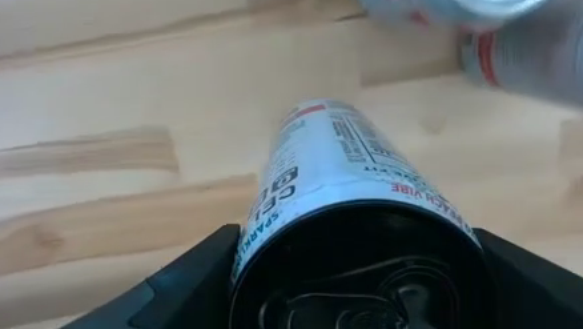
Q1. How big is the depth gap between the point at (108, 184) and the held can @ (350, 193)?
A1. about 21.4 cm

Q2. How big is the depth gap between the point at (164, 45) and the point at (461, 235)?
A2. about 19.3 cm

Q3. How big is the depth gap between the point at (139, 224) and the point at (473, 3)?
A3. about 14.8 cm

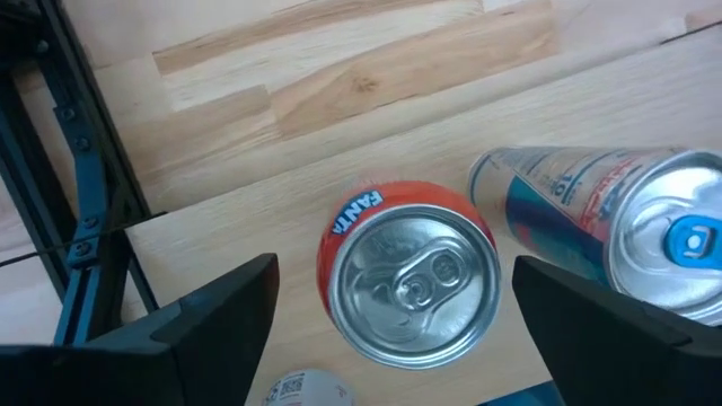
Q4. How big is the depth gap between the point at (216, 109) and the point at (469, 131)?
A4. about 3.6 cm

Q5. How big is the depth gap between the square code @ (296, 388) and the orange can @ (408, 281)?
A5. about 11.4 cm

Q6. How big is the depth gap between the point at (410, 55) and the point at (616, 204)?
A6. about 15.7 cm

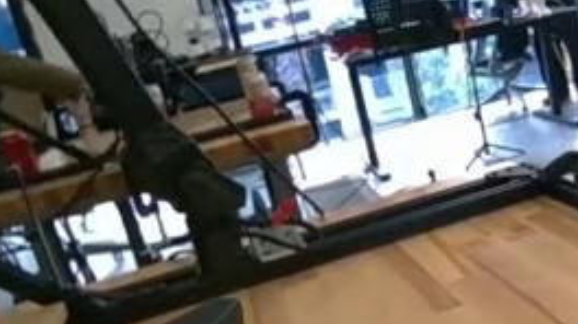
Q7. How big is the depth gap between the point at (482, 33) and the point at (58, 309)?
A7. about 306.4 cm

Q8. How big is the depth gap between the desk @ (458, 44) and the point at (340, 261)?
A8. about 335.0 cm

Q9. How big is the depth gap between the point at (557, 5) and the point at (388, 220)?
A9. about 313.2 cm

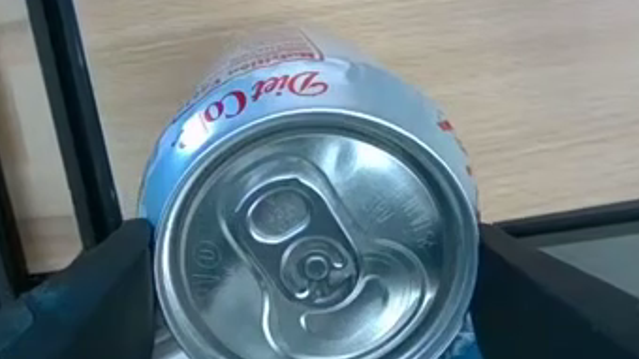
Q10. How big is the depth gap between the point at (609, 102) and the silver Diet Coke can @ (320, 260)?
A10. about 12.7 cm

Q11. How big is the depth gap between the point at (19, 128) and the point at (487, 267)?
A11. about 15.5 cm

